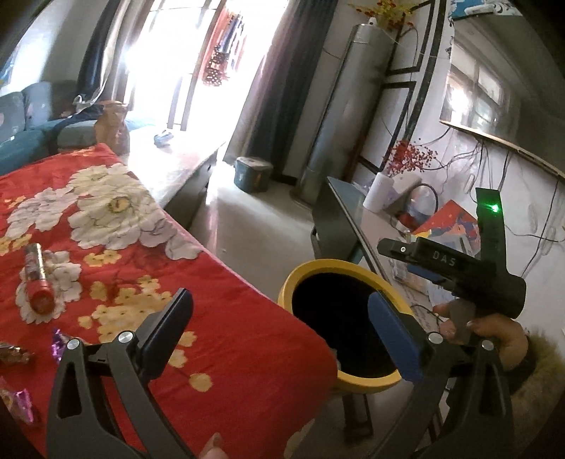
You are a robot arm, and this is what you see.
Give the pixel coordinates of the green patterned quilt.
No green patterned quilt visible.
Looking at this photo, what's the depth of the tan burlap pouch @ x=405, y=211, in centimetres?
Not in this picture.
What's the camera's distance to the floral blanket @ x=219, y=304, in centimetres?
19.6cm.
Depth reading at the surface at x=376, y=211, in centimetres?
101.6cm.
What's the distance to the surface at x=452, y=260 from the camera position, in centimetres?
13.7cm.
